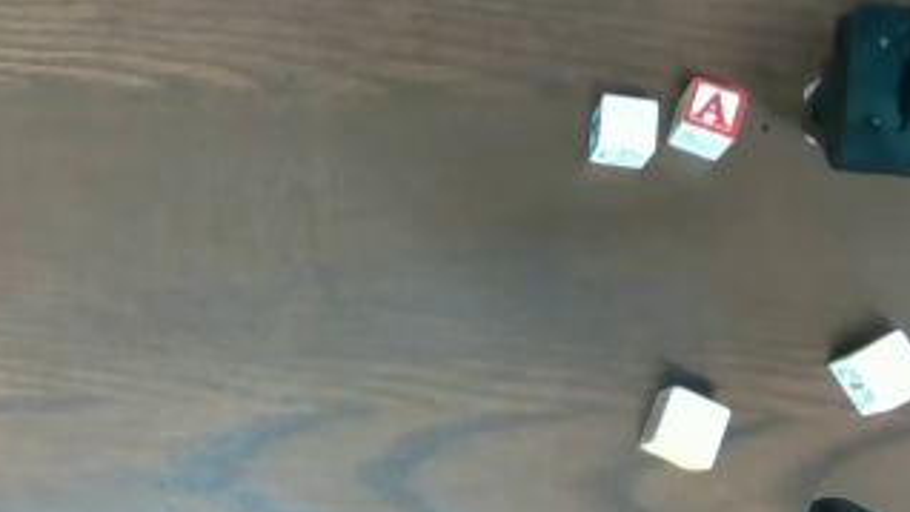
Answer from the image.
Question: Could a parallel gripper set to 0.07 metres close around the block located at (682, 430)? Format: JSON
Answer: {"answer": true}

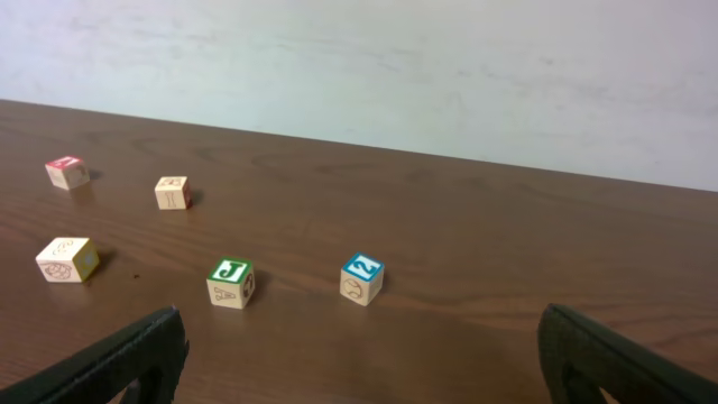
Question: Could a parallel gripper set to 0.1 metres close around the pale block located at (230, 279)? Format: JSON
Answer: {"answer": true}

